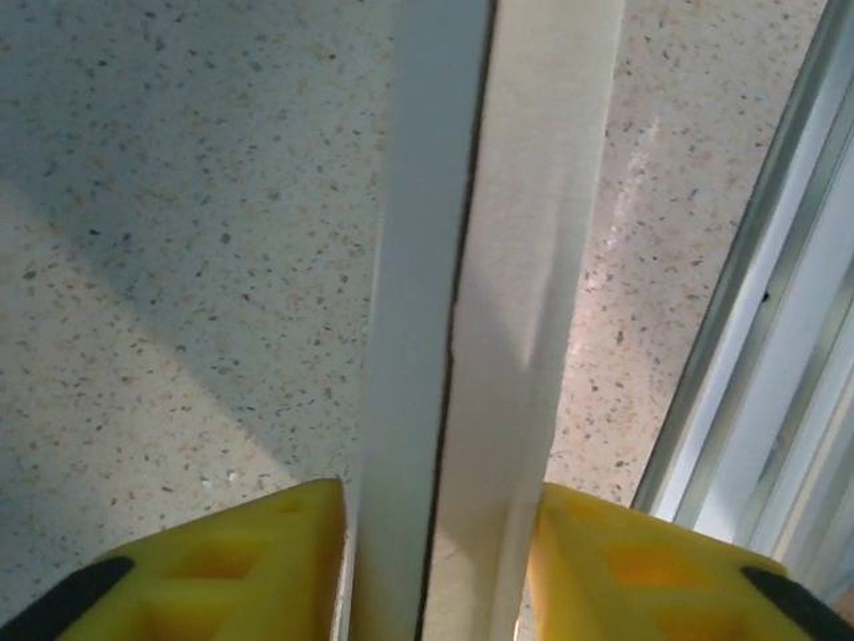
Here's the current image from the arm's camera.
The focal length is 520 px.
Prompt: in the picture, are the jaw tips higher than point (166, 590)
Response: Yes.

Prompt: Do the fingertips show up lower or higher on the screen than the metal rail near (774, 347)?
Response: The fingertips are lower in the image.

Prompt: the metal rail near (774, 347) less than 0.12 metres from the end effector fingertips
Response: No.

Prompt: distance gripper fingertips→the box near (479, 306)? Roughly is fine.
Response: 0.04 metres, roughly.

